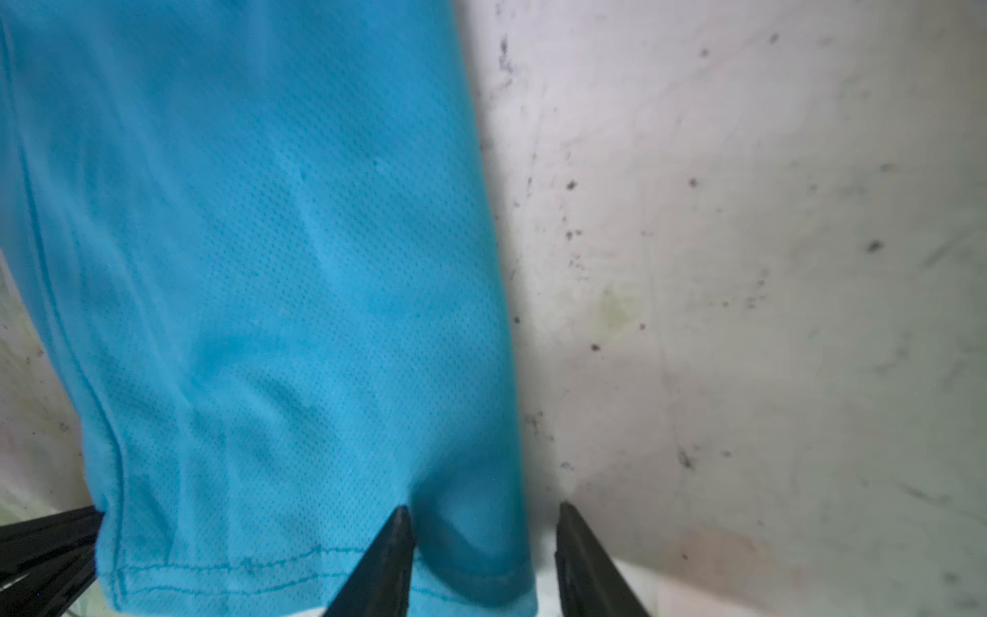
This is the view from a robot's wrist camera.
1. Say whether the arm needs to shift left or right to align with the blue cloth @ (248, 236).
Left, judging by the image.
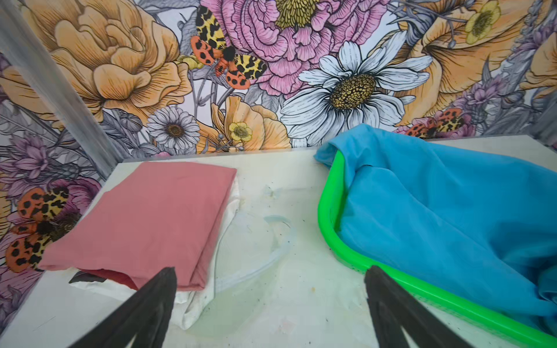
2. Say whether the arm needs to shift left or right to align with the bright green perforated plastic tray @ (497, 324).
Right, judging by the image.
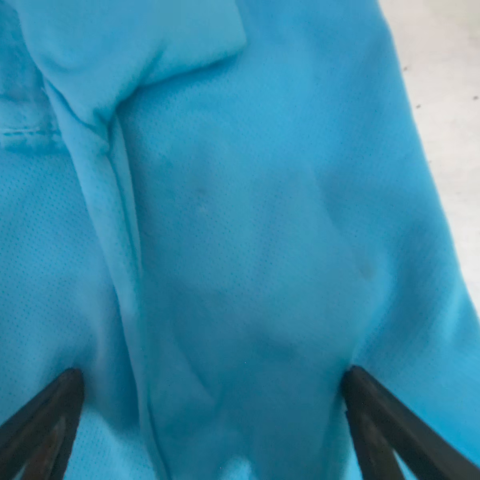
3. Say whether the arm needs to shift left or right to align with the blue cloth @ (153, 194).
Left, judging by the image.
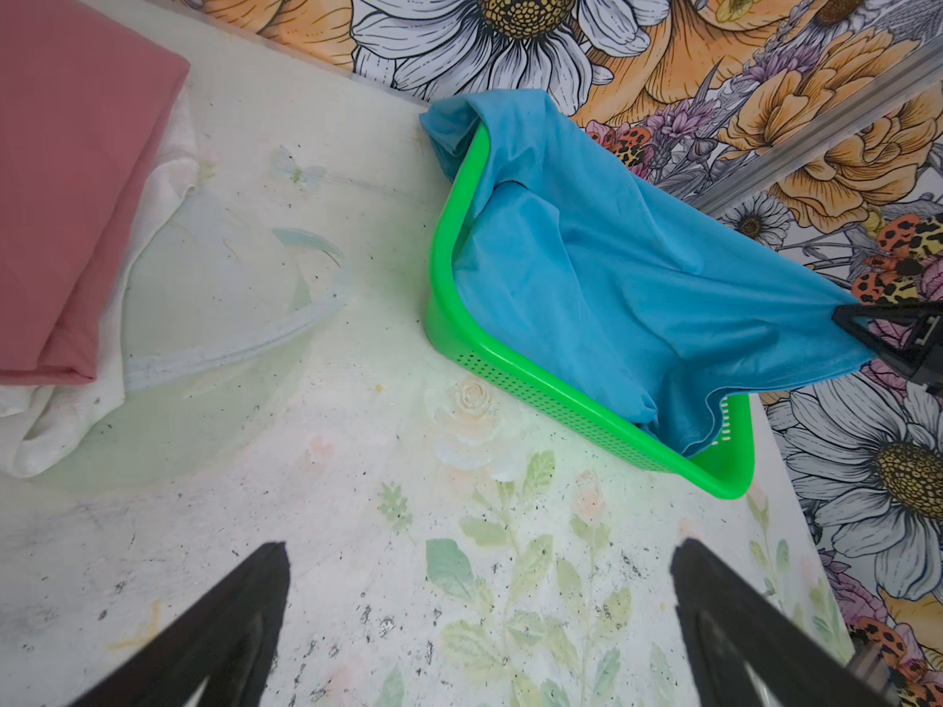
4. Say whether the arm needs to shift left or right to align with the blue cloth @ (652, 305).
Right, judging by the image.
